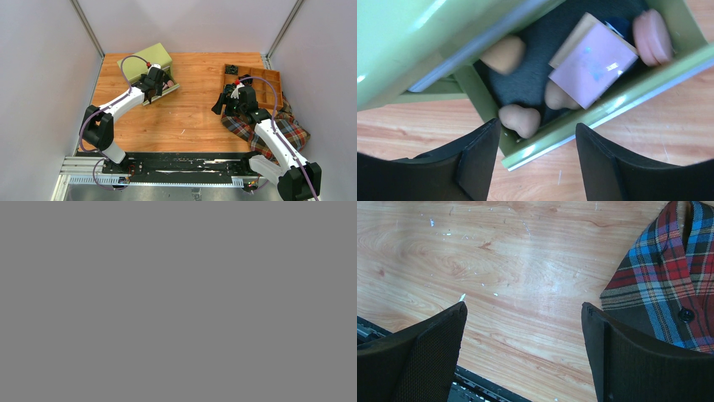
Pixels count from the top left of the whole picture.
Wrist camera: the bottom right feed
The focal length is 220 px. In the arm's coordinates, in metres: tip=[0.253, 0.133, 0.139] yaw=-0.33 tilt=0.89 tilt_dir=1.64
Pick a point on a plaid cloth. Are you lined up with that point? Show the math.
Plaid cloth: pixel (695, 275)
Where the gripper would land if it went straight down: (574, 288)
Offset right in the picture ~ 0.118 m
Offset up in the picture ~ 0.019 m
Picture right, in the arm's axes = (cos(yaw), sin(yaw)) = (cos(-0.33), sin(-0.33)) = (0.946, -0.324)
Picture up, in the arm's axes = (-sin(yaw), cos(yaw)) = (0.324, 0.946)
Move = offset right * picture right + offset up * picture up = 0.118 * (0.946, -0.324) + 0.019 * (0.324, 0.946) = (0.118, -0.020) m
Target = tip + move = (0.253, 0.133) + (0.118, -0.020) = (0.371, 0.113) m
Length of the move = sqrt(0.118**2 + (-0.020)**2) = 0.120 m
Lined up (within 0.02 m)? 0.120 >= 0.02, so no
